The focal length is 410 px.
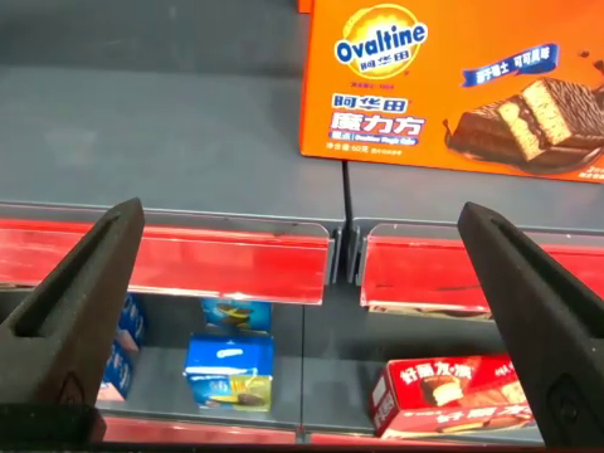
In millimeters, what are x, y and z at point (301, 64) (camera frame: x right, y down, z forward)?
(-1, -127, 323)

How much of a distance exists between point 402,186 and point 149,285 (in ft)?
0.50

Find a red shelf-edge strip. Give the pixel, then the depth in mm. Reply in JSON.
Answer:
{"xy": [214, 257], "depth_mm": 219}

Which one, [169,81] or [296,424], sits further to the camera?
[296,424]

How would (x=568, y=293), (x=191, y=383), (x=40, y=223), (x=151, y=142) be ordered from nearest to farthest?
(x=568, y=293) → (x=40, y=223) → (x=151, y=142) → (x=191, y=383)

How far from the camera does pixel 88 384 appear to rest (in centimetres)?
8.1

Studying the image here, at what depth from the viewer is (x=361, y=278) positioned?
0.23 meters

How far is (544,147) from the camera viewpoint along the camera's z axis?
9.03 inches

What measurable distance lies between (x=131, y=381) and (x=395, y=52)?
533mm

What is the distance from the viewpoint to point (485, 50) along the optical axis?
191mm

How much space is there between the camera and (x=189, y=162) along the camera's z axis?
243 millimetres

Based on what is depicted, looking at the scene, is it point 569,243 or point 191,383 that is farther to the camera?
point 191,383

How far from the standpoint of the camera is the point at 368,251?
215 millimetres

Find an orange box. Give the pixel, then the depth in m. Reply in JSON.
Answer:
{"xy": [466, 87], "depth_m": 0.205}

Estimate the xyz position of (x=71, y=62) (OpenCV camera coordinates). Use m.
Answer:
(-0.183, -0.130, 0.312)

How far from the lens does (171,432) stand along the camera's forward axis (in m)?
0.52

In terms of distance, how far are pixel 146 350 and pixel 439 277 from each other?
0.48 metres

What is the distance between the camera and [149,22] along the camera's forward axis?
0.36 meters

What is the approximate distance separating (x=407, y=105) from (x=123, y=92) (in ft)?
0.65
